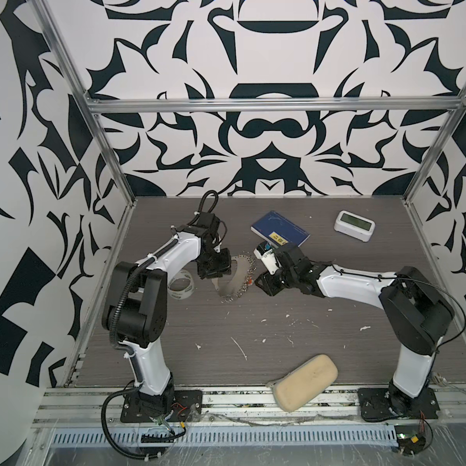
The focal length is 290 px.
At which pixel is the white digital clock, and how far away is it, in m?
(362, 228), 1.072 m
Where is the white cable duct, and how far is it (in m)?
(329, 434), 0.719 m
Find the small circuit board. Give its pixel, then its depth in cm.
(410, 439), 71.9 cm
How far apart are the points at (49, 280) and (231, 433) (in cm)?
62.2
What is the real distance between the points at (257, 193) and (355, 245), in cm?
45.7
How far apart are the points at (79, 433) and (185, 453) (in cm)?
26.7
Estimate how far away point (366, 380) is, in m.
0.801
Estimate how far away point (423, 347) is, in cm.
49.2
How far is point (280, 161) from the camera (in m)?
1.134
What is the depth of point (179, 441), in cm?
70.9
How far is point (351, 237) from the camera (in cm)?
109.5
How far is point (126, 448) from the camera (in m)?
0.700
